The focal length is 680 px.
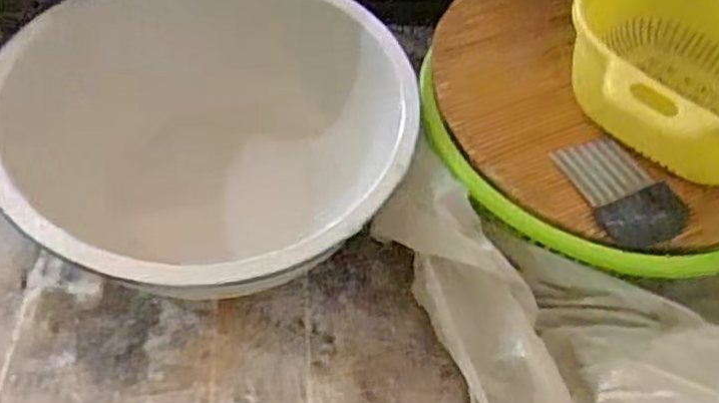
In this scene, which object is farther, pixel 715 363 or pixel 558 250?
pixel 558 250

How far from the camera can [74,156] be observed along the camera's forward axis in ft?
2.551

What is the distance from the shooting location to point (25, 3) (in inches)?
29.75

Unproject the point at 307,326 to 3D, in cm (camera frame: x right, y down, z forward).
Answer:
(-4.7, 11.2, 60.6)

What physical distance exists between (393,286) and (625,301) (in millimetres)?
205

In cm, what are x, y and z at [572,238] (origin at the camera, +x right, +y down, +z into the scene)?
(17.7, 3.1, 56.4)

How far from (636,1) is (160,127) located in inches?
20.20

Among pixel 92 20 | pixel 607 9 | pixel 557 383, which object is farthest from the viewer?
pixel 92 20

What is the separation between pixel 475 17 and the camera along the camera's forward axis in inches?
27.48

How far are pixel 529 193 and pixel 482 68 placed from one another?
0.475 ft

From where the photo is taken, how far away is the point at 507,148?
2.033 feet

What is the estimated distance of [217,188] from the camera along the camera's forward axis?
2.691 feet

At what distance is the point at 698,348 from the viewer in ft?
1.732

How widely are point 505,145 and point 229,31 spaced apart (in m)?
0.318

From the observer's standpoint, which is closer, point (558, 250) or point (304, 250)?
point (304, 250)

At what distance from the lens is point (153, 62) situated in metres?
0.725

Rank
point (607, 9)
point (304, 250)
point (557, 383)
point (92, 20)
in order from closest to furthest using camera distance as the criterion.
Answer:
point (304, 250)
point (557, 383)
point (607, 9)
point (92, 20)

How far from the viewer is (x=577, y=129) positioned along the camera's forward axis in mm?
620

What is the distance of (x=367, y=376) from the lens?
0.582m

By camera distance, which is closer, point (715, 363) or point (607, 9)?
point (715, 363)

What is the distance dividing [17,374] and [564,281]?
474mm

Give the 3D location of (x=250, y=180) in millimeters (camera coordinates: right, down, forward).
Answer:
(-131, -25, 810)

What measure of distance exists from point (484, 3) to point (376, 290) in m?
0.320
